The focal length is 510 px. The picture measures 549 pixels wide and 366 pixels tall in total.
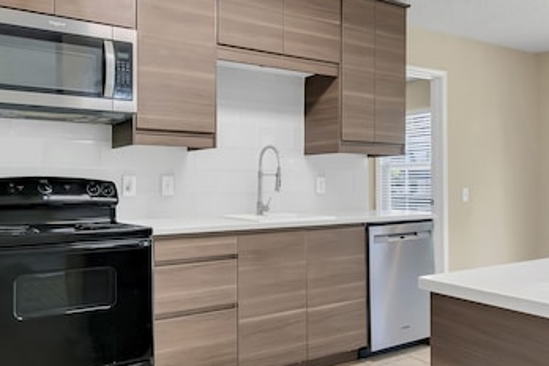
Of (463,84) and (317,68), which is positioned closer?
(317,68)

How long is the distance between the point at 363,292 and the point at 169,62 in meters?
1.88

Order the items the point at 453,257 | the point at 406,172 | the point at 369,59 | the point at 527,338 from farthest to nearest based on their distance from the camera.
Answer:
the point at 406,172
the point at 453,257
the point at 369,59
the point at 527,338

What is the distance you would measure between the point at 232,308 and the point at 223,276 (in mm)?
190

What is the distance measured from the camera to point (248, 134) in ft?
11.5

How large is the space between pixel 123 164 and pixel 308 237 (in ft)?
3.85

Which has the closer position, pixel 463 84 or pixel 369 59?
pixel 369 59

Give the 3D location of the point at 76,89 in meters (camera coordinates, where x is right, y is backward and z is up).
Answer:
(-0.96, -2.45, 0.45)

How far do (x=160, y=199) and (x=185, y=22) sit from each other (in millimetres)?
1038

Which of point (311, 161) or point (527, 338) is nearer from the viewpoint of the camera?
point (527, 338)

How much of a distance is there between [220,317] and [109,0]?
5.71 feet

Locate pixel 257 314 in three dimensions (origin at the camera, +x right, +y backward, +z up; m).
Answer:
(-0.10, -2.88, -0.74)

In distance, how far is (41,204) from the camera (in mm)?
2552

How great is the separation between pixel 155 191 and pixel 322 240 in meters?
1.06

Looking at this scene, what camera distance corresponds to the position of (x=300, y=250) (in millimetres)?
3055

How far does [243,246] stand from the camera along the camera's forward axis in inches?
111

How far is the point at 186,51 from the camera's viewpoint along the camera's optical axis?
9.30ft

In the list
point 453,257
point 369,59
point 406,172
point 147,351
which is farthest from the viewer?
point 406,172

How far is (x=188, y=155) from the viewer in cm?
321

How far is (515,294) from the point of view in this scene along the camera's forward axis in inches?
45.2

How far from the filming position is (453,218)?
15.3 feet

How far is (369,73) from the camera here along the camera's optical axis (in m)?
3.66

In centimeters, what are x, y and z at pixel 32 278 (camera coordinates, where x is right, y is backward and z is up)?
(-104, -213, -41)
